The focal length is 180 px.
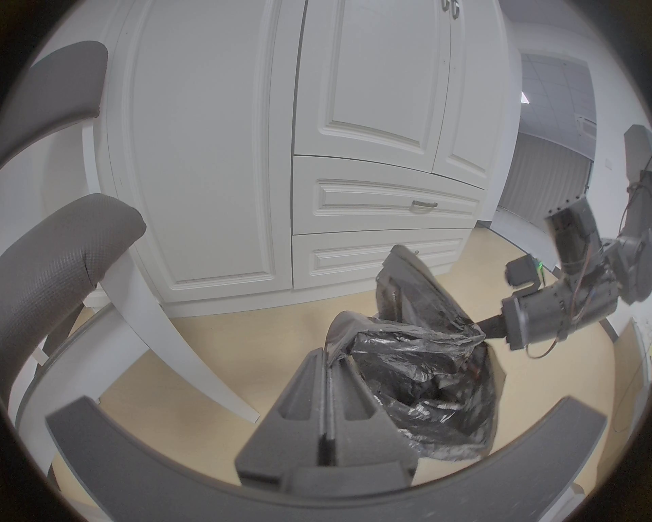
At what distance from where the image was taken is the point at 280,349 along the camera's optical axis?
441 millimetres

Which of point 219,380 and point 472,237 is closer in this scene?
point 219,380

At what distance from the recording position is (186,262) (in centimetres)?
36.7

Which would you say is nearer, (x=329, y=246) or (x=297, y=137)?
(x=297, y=137)

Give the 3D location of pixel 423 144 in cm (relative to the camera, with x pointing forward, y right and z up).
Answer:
(37.6, 26.0, 31.2)

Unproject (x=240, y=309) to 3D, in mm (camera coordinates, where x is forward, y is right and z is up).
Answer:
(518, -270, -152)

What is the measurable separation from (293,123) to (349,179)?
17.1 centimetres

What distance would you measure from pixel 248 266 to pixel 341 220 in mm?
267

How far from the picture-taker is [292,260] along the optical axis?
0.464m

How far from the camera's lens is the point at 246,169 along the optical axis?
305mm

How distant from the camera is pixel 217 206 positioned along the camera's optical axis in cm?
32.6

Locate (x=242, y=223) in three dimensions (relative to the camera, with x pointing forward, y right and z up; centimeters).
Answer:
(36.5, -18.5, 8.5)

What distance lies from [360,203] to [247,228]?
0.276 metres

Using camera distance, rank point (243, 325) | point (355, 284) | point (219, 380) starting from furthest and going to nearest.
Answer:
point (355, 284), point (243, 325), point (219, 380)

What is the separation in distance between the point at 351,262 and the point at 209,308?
1.535 feet

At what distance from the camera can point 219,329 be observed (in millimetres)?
461

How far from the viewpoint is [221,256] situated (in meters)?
0.392

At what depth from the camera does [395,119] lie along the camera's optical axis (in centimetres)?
32.4

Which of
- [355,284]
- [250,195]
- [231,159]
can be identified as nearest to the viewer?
[231,159]

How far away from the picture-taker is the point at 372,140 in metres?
0.341

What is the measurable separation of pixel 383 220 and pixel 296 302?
1.232 ft

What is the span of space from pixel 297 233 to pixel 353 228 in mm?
149

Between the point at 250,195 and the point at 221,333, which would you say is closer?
the point at 250,195
